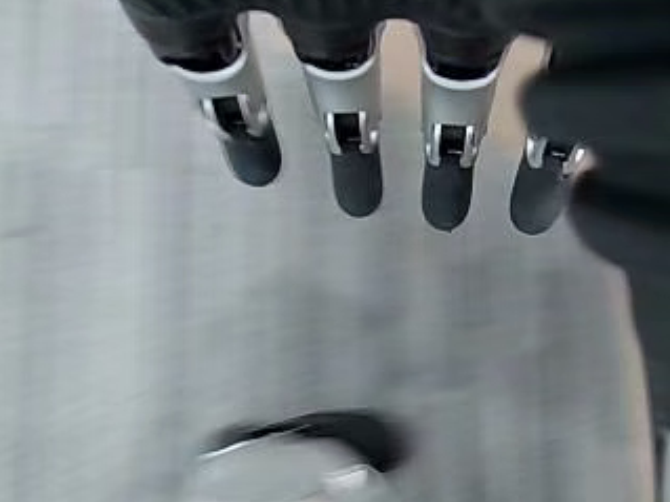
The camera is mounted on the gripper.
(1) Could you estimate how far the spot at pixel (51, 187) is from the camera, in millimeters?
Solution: Somewhere near 638 millimeters.
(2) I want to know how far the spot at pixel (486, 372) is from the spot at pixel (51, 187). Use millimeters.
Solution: Around 435 millimeters, point to point.
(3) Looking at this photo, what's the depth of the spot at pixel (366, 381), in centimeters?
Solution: The camera is 60.8 centimeters from the spot at pixel (366, 381).
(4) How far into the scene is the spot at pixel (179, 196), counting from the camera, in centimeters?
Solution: The depth is 64.5 centimeters.
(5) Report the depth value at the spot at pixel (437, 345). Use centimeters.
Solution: Estimated at 62.5 centimeters.
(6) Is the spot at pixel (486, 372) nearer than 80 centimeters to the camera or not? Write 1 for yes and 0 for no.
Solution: 1
